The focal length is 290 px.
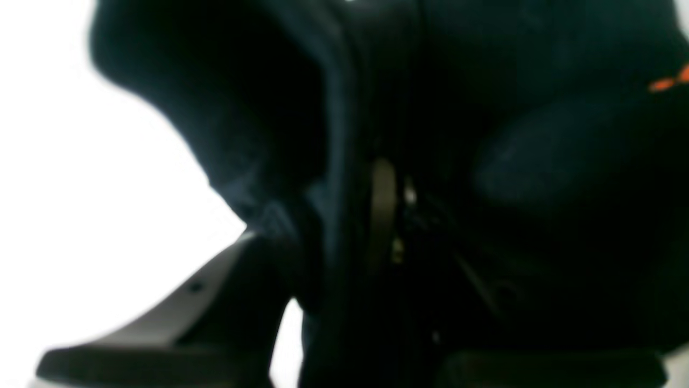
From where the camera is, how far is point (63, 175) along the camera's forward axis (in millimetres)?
178

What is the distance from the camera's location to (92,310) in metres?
0.191

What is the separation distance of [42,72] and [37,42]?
1.7cm

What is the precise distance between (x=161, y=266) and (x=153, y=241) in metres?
0.016

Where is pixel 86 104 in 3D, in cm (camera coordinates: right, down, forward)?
(-15.2, -5.3, 16.6)

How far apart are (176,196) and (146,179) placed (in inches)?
0.82

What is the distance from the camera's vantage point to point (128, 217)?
17.4cm

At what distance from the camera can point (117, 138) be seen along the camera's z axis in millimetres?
166

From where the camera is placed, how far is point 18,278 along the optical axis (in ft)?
0.653

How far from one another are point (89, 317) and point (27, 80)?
15.3 centimetres

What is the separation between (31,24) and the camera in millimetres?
164

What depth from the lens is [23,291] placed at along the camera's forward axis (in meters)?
0.200

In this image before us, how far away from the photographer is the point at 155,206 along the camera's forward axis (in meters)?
0.170

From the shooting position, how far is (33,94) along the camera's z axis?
0.564 feet

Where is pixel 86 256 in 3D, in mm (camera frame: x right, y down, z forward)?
(-169, 38, 185)

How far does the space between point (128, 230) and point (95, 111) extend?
0.071 m

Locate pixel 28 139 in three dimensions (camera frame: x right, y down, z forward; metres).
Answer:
(-0.200, -0.036, 0.178)

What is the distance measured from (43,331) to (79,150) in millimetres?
140
